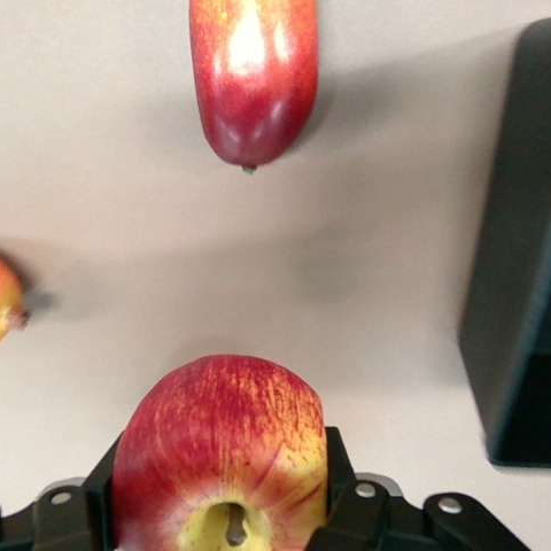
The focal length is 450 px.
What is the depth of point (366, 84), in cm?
25.7
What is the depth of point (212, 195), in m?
0.300
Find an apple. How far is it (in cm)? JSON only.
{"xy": [220, 467], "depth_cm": 11.8}
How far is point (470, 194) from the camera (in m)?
0.284
